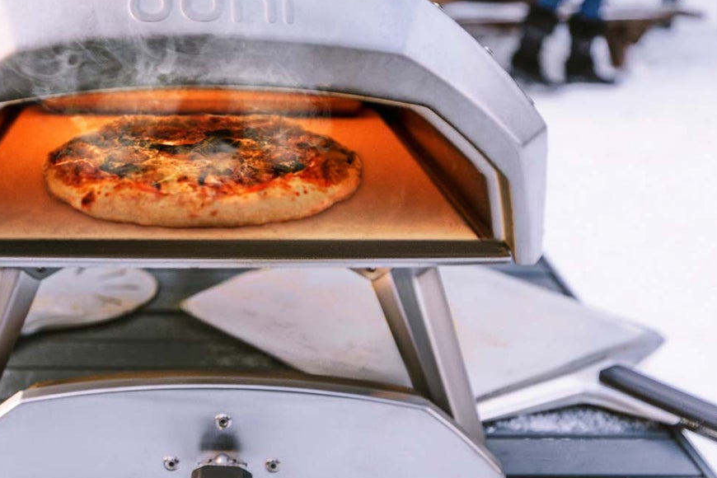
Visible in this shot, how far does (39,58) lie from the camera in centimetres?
84

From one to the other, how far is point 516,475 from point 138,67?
0.63m

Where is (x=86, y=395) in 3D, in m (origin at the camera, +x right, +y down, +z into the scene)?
(-0.25, 0.15, 0.97)

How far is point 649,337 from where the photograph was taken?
1448 mm

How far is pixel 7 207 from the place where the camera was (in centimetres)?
106

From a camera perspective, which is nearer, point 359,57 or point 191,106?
point 359,57

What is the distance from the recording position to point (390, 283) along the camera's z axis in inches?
44.9

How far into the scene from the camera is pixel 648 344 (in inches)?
56.5

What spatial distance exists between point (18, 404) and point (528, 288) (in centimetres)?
86

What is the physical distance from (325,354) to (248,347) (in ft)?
0.41

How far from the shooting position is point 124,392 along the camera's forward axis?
0.98 metres

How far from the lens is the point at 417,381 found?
3.75 feet

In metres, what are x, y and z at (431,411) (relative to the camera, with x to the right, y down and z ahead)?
(0.07, 0.16, 1.02)

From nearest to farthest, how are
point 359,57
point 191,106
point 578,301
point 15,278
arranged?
point 359,57, point 15,278, point 191,106, point 578,301

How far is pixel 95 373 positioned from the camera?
1.32m

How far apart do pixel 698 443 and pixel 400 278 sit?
144 centimetres

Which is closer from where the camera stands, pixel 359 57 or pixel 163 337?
pixel 359 57

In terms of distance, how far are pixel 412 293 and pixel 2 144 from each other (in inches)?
20.7

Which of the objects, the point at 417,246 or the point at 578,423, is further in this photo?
the point at 578,423

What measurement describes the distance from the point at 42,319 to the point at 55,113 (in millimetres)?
296

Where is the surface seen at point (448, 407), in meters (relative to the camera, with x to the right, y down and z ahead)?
(0.09, 0.17, 1.11)

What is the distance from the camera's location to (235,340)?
1.44 m

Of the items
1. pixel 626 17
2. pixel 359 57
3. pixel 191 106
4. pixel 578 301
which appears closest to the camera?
pixel 359 57
